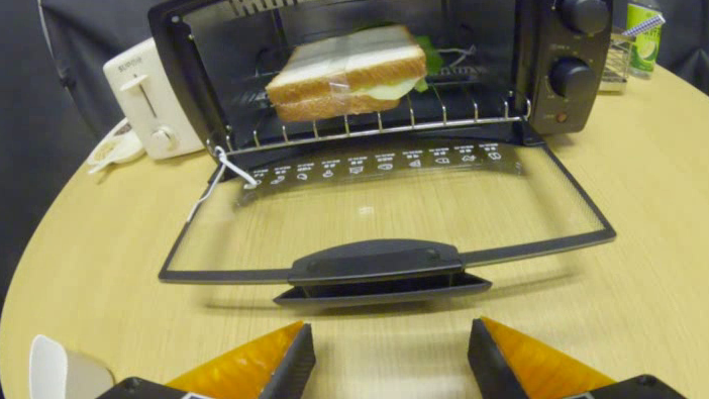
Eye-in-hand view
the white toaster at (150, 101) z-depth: 10.5 inches
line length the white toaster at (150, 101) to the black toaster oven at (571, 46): 14.2 inches
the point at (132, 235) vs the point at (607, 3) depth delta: 4.8 inches
